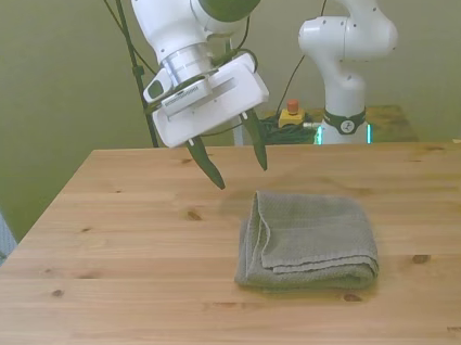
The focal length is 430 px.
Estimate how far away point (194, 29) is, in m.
0.67
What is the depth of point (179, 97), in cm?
69.6
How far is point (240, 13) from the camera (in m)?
0.63
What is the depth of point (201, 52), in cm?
66.6
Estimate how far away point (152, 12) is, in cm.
64.6
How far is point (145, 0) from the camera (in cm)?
64.5
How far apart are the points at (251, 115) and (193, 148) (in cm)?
11.6
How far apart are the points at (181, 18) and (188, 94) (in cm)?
11.5
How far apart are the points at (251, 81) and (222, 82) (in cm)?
4.8
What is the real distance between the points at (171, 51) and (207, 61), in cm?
5.5
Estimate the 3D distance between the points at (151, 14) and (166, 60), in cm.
6.9
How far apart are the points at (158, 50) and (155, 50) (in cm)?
1.1
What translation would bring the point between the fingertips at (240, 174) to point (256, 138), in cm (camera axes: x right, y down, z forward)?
2.9, -5.8, -2.6
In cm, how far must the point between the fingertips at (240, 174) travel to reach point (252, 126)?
8.7
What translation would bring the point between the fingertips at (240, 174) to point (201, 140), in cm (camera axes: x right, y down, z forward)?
-6.7, -5.7, 0.6
